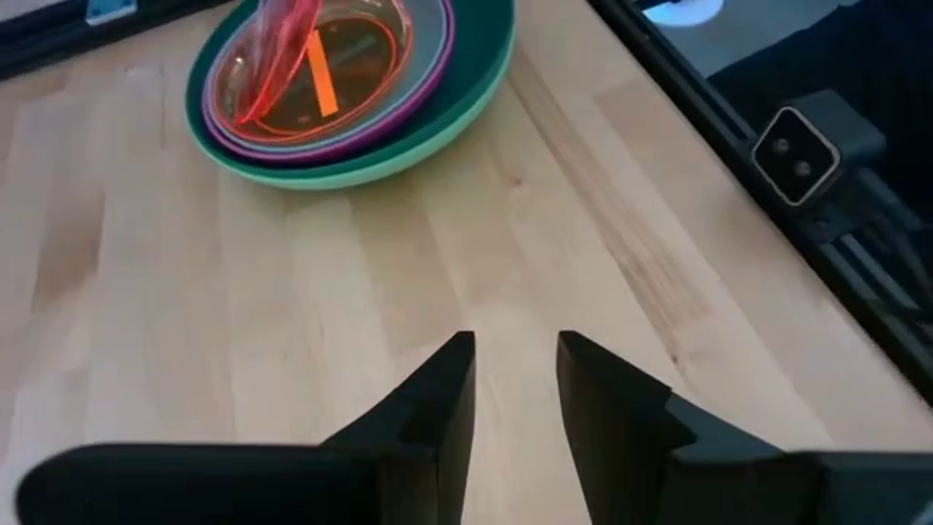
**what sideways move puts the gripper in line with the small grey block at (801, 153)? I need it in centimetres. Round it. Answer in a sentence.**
Compared with the fingertips, the small grey block at (801, 153) sits off to the side by 16 centimetres to the right.

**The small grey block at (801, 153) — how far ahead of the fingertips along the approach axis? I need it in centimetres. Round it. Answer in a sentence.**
The axial distance from the jaws to the small grey block at (801, 153) is 16 centimetres.

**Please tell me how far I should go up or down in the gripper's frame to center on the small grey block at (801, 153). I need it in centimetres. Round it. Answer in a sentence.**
Relative to where the jaws point in the wrist view, the small grey block at (801, 153) is 3 centimetres up.

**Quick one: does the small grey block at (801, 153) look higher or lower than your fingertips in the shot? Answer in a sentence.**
In the shot, the small grey block at (801, 153) appears higher than the fingertips.

